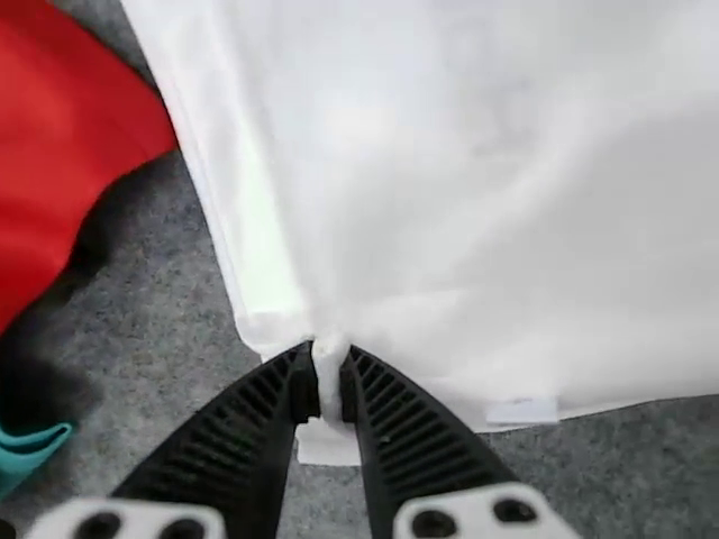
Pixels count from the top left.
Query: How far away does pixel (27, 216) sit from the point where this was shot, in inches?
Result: Its depth is about 5 in.
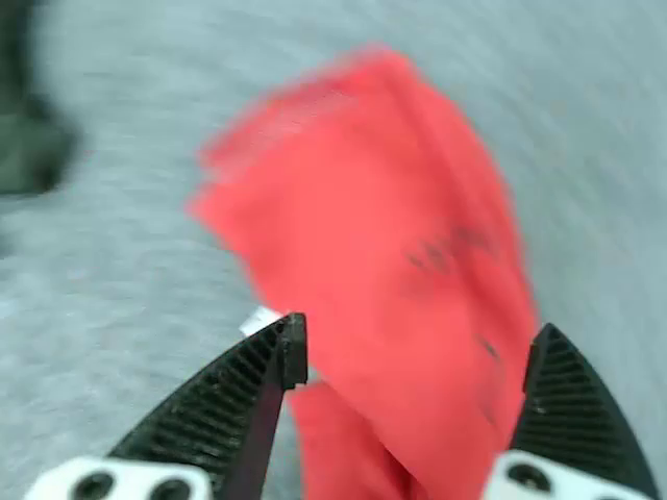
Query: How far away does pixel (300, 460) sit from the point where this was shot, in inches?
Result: Its depth is about 11 in.
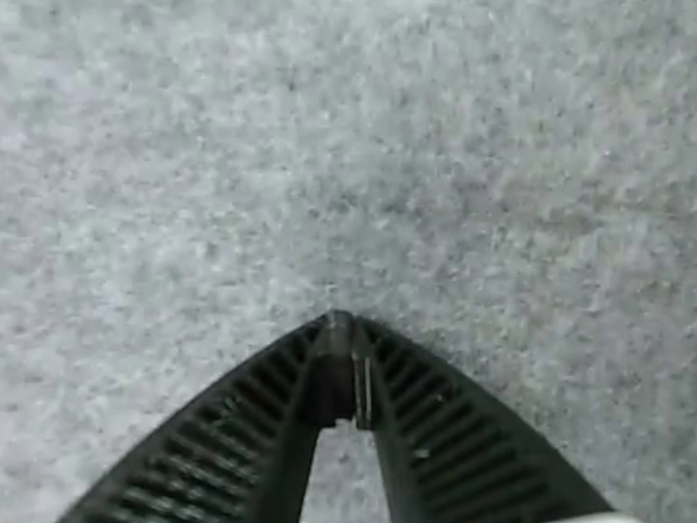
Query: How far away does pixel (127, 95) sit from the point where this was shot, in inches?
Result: Its depth is about 5 in.
